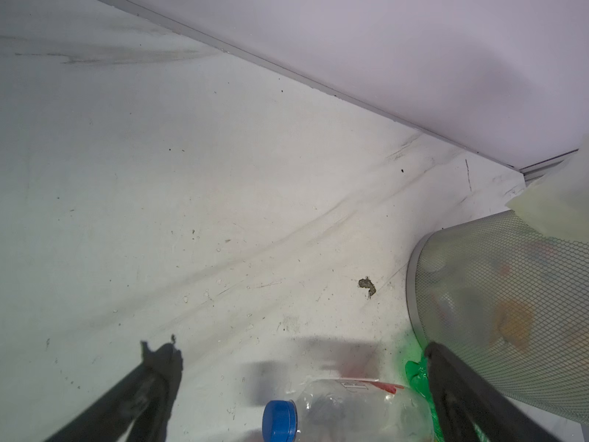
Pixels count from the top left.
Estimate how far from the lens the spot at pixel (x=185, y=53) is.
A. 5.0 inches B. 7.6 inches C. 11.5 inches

C

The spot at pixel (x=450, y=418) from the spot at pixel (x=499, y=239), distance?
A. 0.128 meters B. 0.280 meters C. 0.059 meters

B

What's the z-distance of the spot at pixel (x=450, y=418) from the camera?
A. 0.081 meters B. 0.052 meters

A

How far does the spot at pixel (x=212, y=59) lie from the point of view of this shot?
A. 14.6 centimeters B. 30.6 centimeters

B

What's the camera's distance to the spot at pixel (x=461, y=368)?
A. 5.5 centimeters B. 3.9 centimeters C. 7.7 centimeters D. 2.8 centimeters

C

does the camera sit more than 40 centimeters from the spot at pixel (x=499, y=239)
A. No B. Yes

A

